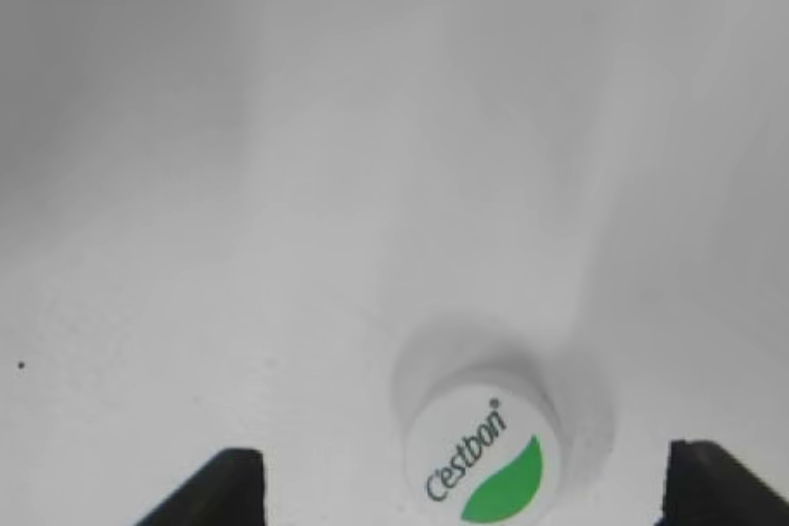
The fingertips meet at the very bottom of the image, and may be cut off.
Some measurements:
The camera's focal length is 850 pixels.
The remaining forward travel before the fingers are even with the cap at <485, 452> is 1.2 in.
